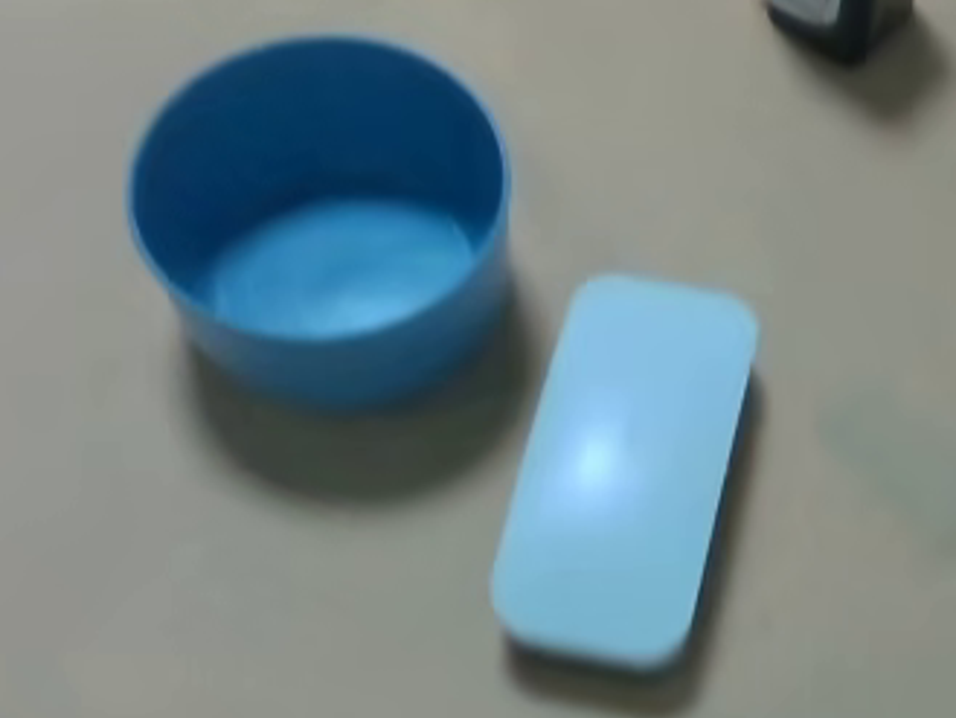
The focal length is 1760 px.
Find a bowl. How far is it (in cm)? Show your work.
Position in the image: (323, 202)
Edge pixels: (319, 39), (319, 402)
Size in pixels = 402 - 39 = 363 px
Real size ≈ 11.1 cm
Distance = focal length * real size / size in pixels = 1760 * 11.1 / 363 = 53.8 cm
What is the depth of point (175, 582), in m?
0.535
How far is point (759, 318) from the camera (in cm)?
58.2
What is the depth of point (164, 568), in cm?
53.6
